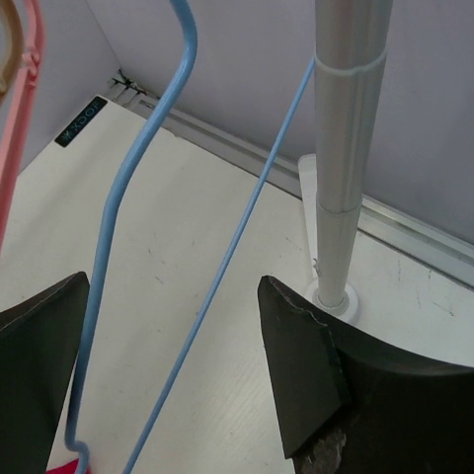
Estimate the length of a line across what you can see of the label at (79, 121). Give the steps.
Real span ≈ 10.8 cm
Endpoints: (59, 144), (102, 98)
Span in pixels = √((102 - 59)² + (144 - 98)²) = 63 px
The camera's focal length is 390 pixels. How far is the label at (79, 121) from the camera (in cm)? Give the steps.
Depth = focal length · real span / span in pixels = 390 · 10.8 / 63 = 66.9 cm
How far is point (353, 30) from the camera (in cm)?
10.7
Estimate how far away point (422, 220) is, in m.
0.480
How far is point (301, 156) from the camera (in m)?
0.497
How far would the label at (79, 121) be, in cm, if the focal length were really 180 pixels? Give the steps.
Depth = focal length · real span / span in pixels = 180 · 10.8 / 63 = 30.9 cm
